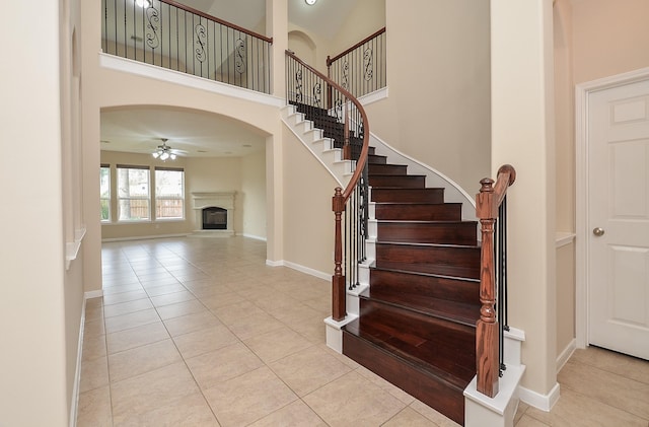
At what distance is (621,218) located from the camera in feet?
6.95

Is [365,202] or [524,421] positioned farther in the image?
[365,202]

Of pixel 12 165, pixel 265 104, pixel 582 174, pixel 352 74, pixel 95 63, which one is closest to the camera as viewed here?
pixel 12 165

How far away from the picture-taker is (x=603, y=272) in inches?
86.0

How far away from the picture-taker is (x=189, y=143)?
7379 mm

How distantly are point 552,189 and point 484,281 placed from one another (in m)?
0.73

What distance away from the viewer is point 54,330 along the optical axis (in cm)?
119

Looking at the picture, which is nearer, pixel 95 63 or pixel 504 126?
pixel 504 126

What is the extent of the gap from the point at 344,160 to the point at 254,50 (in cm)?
463

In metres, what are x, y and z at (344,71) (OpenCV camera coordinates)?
(0.39, -2.81, 5.71)

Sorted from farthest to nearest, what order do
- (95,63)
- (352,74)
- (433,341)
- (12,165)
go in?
1. (352,74)
2. (95,63)
3. (433,341)
4. (12,165)

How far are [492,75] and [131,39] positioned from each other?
7.91m

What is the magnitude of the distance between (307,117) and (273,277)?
8.94ft

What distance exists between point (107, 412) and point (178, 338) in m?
0.83

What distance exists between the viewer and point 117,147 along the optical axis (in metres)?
7.68

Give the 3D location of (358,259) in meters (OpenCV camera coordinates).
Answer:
(0.31, 0.42, 2.64)

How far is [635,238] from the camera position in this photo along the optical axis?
206cm

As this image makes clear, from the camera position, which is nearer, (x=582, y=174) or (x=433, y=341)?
(x=433, y=341)

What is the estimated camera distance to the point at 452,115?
354 cm

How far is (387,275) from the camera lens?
95.4 inches

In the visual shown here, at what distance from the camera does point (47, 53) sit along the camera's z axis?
3.86ft

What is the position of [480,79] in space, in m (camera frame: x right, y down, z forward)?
(1.77, -1.53, 3.29)

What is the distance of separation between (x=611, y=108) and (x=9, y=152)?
11.6 ft
